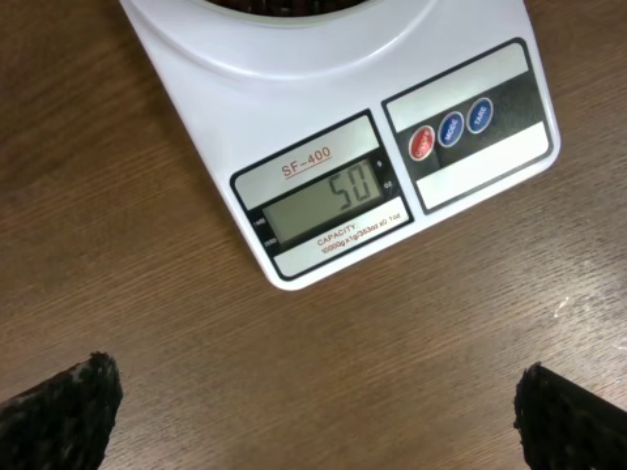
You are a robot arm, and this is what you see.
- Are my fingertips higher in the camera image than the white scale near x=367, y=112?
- No.
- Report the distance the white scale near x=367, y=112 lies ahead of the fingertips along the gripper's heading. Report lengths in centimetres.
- Close to 11.5 centimetres.
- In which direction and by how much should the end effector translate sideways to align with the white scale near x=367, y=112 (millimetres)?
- My estimate is 18 millimetres right.
